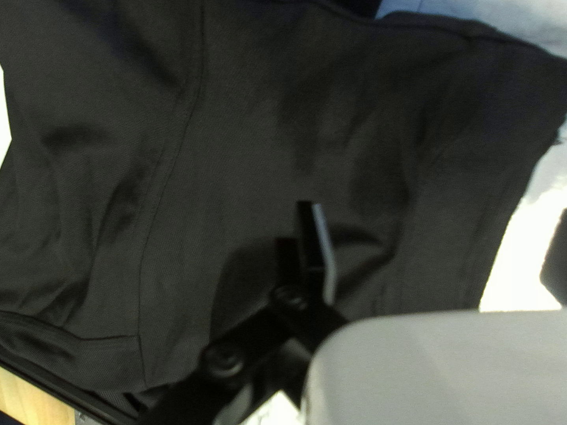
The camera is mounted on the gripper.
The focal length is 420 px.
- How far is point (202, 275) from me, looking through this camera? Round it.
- 22 cm
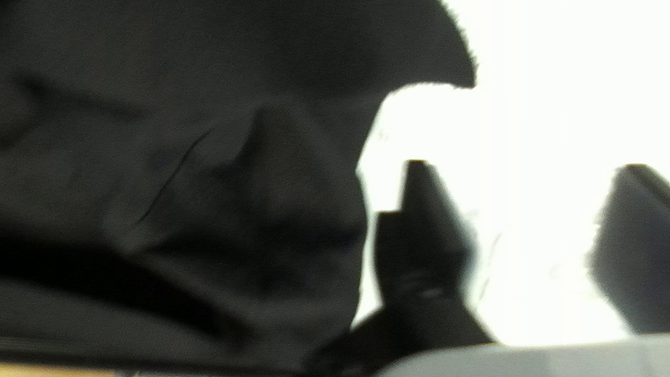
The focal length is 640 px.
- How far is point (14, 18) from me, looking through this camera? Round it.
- 16 cm
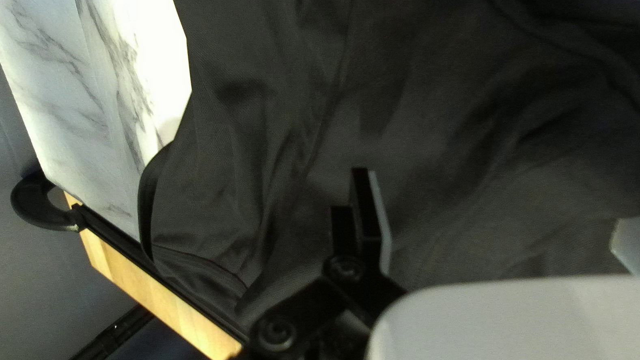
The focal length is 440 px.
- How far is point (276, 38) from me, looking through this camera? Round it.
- 20 cm
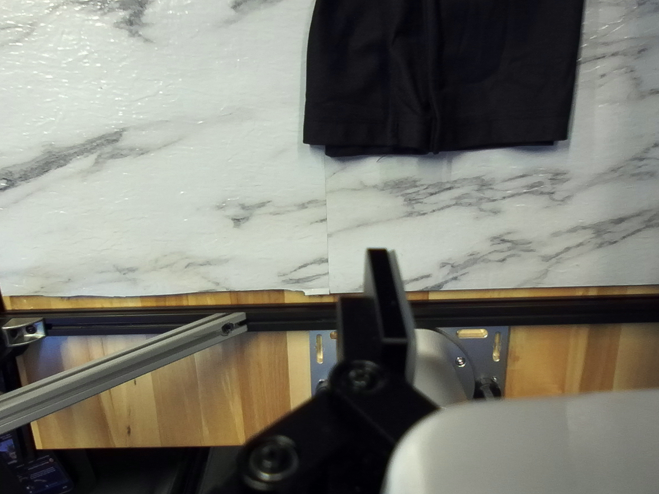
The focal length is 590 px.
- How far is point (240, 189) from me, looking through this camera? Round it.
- 51 cm
